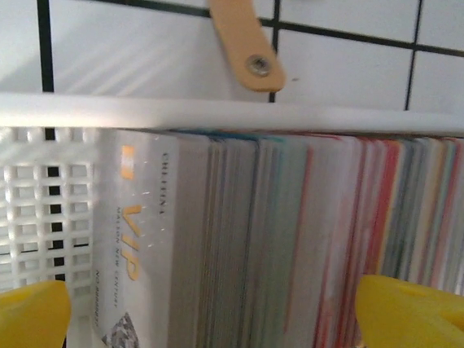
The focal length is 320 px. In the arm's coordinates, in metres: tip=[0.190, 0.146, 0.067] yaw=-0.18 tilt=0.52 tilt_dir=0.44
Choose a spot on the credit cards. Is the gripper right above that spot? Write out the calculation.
Credit cards: at (285, 247)
Where the gripper would land: (208, 293)
Offset right in the image ≈ 0.027 m
Offset up in the image ≈ 0.009 m
Image right, in the arm's axes = (cos(yaw), sin(yaw)) = (cos(-0.18), sin(-0.18)) = (0.984, -0.179)
Image up, in the arm's axes = (-sin(yaw), cos(yaw)) = (0.179, 0.984)
Move = offset right × image right + offset up × image up = 0.027 × (0.984, -0.179) + 0.009 × (0.179, 0.984) = (0.028, 0.004) m
Target = tip + move = (0.190, 0.146) + (0.028, 0.004) = (0.218, 0.150) m
Distance to move = √(0.028² + 0.004²) = 0.028 m
Lined up (within 0.02 m)? 0.028 ≥ 0.02, so no
